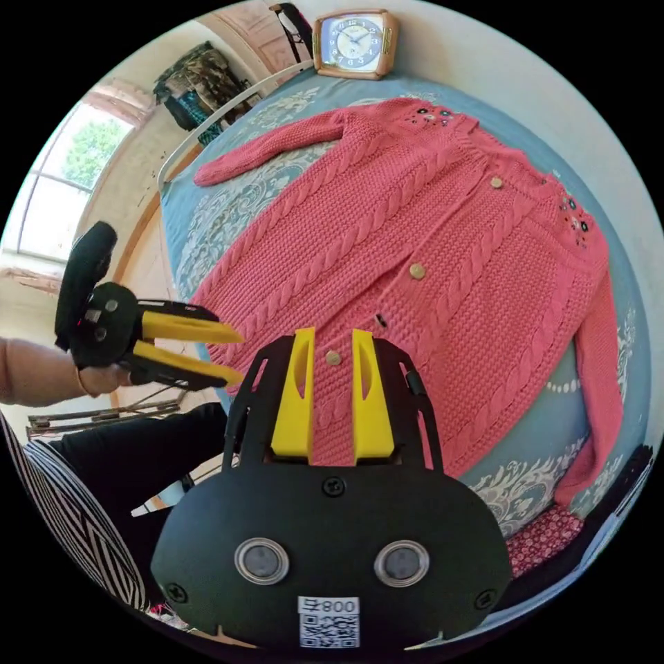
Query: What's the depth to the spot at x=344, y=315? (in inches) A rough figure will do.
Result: 9
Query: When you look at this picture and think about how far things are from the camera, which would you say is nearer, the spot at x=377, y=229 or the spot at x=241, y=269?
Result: spot at x=377, y=229
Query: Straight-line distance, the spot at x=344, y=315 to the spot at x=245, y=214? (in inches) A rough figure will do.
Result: 12
